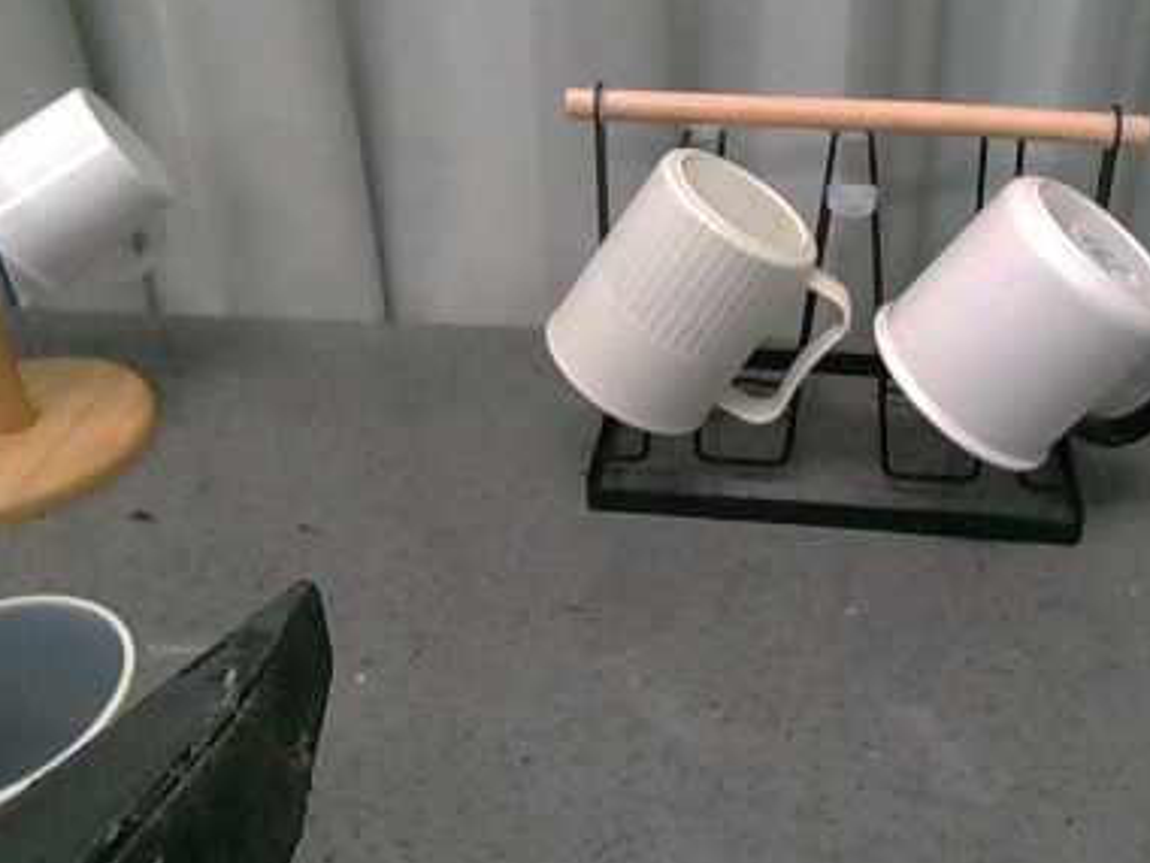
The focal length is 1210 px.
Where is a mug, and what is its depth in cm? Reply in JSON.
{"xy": [703, 261], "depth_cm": 47.2}
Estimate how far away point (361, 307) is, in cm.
70.8
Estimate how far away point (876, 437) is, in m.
0.600
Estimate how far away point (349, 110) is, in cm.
65.3
